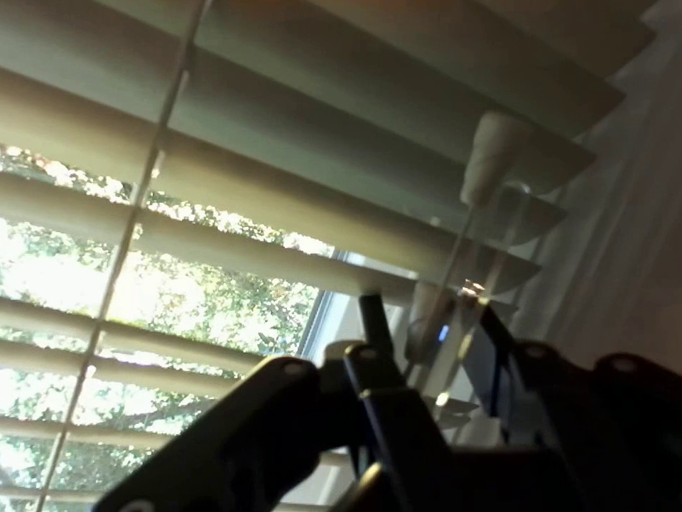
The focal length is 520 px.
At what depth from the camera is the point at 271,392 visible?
0.357 feet

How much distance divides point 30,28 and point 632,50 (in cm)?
16.7

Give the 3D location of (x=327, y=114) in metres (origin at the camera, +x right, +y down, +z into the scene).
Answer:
(-0.004, -0.036, 0.135)

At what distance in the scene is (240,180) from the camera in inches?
5.26

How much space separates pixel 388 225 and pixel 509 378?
0.174 ft

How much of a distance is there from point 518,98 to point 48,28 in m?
0.123

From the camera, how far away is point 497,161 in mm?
156

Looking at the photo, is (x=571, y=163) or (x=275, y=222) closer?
(x=275, y=222)

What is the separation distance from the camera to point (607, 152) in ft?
0.561

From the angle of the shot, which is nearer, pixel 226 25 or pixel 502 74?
pixel 226 25

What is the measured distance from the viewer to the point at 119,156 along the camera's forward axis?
122mm

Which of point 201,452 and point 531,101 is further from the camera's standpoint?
point 531,101

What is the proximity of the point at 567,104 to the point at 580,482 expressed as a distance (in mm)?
121

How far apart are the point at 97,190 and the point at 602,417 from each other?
120 mm

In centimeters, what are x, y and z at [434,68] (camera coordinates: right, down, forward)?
(2.5, -5.1, 14.3)

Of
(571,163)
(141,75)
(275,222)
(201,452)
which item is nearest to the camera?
(201,452)

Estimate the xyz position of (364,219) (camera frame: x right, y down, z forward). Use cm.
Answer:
(0.7, -1.0, 14.9)

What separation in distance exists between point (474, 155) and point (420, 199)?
20mm

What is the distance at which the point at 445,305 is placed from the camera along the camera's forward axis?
0.160 metres

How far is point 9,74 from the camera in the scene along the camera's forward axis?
0.112 m

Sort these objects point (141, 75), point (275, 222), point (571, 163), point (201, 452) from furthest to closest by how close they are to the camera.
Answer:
point (571, 163) > point (275, 222) > point (141, 75) > point (201, 452)

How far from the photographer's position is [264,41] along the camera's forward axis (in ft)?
0.410

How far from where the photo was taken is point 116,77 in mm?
116
